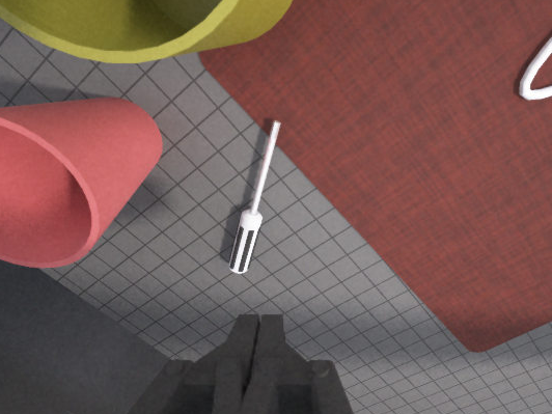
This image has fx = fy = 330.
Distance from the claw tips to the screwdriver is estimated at 4.3 in.
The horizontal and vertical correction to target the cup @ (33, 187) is 5.1 in left and 0.8 in up.
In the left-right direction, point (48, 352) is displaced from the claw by 9.3 in left.
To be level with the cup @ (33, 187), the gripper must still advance 3.0 in.
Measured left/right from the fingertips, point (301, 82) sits 0.4 in right.
